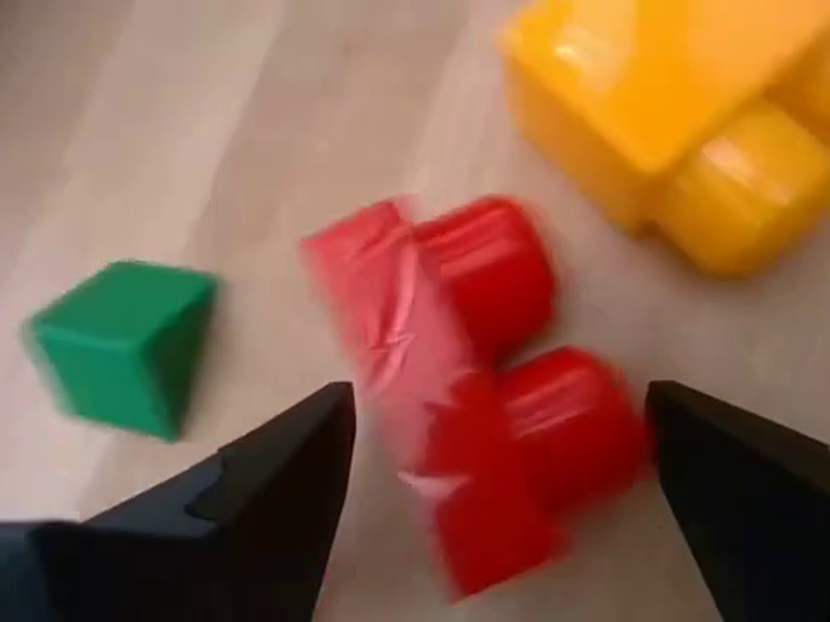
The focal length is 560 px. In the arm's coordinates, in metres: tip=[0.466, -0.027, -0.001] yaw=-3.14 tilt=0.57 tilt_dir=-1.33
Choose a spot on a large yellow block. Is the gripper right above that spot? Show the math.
Large yellow block: at (652, 80)
Spot straight below the gripper: (495, 414)
Gap right in the picture ≈ 0.028 m
Gap up in the picture ≈ 0.050 m
Picture right, in the arm's axes = (cos(yaw), sin(yaw)) = (cos(-3.14), sin(-3.14)) = (-1.000, -0.002)
Picture up, in the arm's axes = (-sin(yaw), cos(yaw)) = (0.002, -1.000)
Move = gap right × picture right + gap up × picture up = 0.028 × (-1.000, -0.002) + 0.050 × (0.002, -1.000) = (-0.028, -0.050) m
Goal = tip + move = (0.466, -0.027) + (-0.028, -0.050) = (0.438, -0.077) m
Distance to move = √((-0.028)² + (-0.050)²) = 0.057 m
Lined up (within 0.02 m)? 0.057 ≥ 0.02, so no
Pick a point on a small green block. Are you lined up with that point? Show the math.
Small green block: at (118, 336)
Spot straight below the gripper: (495, 414)
Gap right in the picture ≈ -0.075 m
Gap up in the picture ≈ 0.015 m
Picture right, in the arm's axes = (cos(yaw), sin(yaw)) = (cos(-3.14), sin(-3.14)) = (-1.000, -0.002)
Picture up, in the arm's axes = (-sin(yaw), cos(yaw)) = (0.002, -1.000)
Move = gap right × picture right + gap up × picture up = -0.075 × (-1.000, -0.002) + 0.015 × (0.002, -1.000) = (0.075, -0.015) m
Goal = tip + move = (0.466, -0.027) + (0.075, -0.015) = (0.541, -0.042) m
Distance to move = √(0.075² + (-0.015)²) = 0.076 m
Lined up (within 0.02 m)? 0.076 ≥ 0.02, so no
